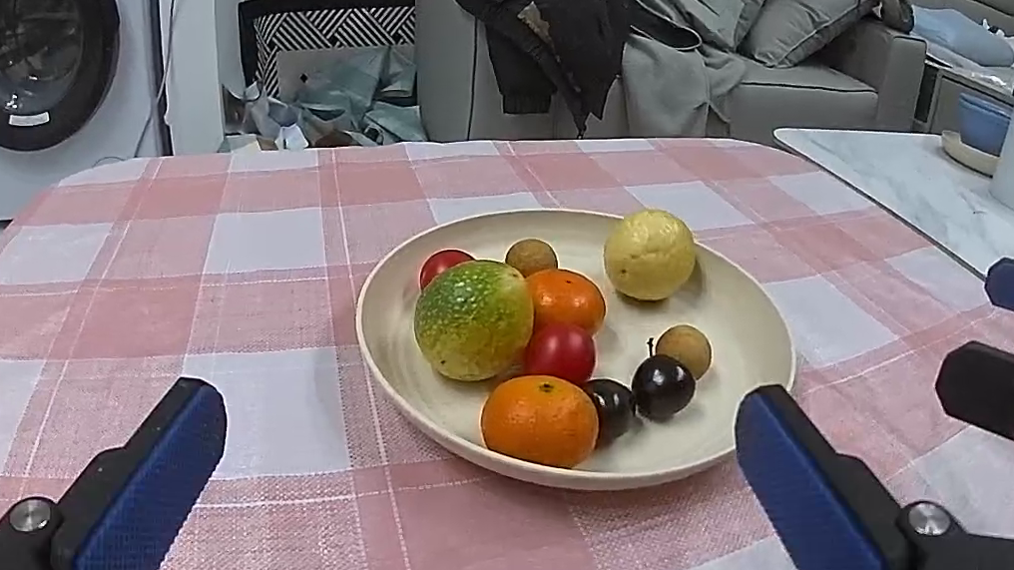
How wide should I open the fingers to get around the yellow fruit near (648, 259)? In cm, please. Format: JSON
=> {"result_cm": 4.7}
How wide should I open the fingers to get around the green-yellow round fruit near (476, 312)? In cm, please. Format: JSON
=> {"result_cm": 4.7}
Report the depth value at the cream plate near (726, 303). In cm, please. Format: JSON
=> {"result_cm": 29.8}
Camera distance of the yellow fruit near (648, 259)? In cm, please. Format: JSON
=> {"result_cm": 28.9}
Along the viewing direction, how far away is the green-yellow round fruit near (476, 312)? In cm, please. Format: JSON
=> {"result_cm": 23.0}
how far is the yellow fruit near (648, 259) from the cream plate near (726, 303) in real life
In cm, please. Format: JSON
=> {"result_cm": 5.3}
